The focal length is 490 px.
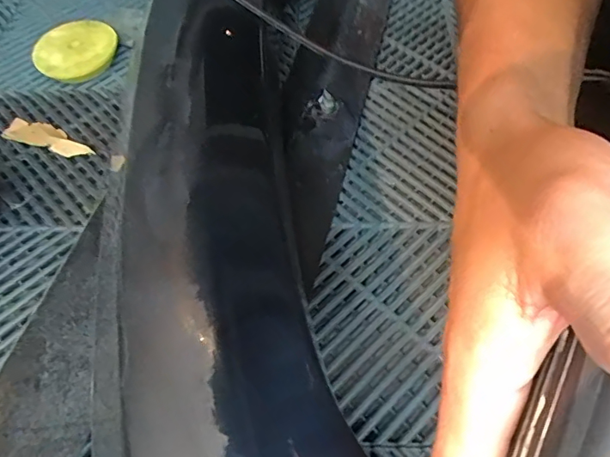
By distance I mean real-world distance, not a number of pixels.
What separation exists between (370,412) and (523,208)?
30.1 cm

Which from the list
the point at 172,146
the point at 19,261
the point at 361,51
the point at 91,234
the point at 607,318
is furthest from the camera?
the point at 361,51

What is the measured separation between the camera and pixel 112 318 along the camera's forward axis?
35.3 cm

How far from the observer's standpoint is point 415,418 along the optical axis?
0.386 metres

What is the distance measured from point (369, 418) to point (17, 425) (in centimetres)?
25.6

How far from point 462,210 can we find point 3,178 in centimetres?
52.8

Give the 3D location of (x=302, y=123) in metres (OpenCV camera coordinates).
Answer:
(-0.002, -0.113, 0.530)

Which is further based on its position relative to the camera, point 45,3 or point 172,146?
point 45,3

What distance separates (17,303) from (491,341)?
0.456m

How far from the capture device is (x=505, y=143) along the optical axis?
16.4 centimetres

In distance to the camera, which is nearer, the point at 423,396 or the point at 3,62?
the point at 423,396

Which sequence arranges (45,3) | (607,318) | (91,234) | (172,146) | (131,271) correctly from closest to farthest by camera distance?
(607,318) < (131,271) < (172,146) < (91,234) < (45,3)

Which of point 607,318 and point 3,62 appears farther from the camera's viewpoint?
point 3,62

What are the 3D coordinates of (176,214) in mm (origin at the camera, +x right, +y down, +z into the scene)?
(-93, -10, 359)

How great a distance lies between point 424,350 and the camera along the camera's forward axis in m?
0.413

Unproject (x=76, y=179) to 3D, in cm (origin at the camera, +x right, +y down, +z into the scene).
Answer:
(-24.9, -5.3, 53.7)

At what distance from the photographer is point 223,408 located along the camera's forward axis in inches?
11.70

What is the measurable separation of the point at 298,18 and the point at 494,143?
53.6 centimetres

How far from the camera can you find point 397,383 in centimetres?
40.1

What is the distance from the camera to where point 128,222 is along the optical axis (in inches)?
14.69

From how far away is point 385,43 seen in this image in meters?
0.620

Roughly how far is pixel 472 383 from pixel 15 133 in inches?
23.27

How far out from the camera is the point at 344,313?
436mm
